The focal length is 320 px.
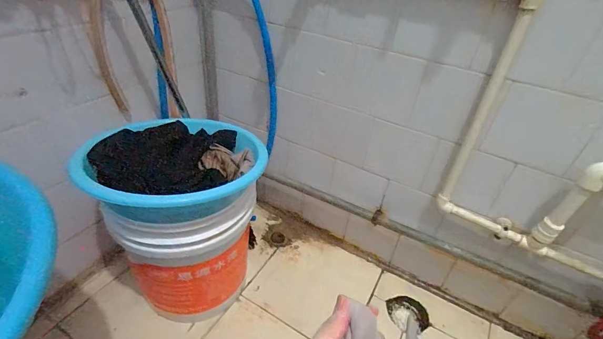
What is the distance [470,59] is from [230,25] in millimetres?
546

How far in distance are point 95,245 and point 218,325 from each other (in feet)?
1.230

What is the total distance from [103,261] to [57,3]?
2.016 ft

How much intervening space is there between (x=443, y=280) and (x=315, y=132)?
546mm

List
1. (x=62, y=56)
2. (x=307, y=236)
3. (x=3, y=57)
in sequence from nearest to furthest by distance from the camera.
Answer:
1. (x=3, y=57)
2. (x=62, y=56)
3. (x=307, y=236)

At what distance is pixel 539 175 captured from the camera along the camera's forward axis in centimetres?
62.9

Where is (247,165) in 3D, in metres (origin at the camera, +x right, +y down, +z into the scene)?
(-0.109, -0.009, 0.649)

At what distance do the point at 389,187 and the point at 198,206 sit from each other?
48.7 cm

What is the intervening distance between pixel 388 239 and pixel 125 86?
793mm

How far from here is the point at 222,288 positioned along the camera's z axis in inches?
29.52

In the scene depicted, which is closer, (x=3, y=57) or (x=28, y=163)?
(x=3, y=57)

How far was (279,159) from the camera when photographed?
942 mm

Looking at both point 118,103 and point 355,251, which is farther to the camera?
point 355,251

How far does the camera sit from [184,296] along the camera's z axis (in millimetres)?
716

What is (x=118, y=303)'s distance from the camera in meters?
0.805

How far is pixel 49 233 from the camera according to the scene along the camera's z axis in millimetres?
346

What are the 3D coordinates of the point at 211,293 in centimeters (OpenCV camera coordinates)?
(-20.5, 28.5, 73.5)

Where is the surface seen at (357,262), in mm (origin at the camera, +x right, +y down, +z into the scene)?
(167, 278, 955)

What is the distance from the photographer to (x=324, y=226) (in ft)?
3.208

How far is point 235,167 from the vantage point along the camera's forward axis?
64.1 centimetres

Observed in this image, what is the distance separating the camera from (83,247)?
0.799 meters

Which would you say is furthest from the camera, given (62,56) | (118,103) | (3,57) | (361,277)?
(361,277)
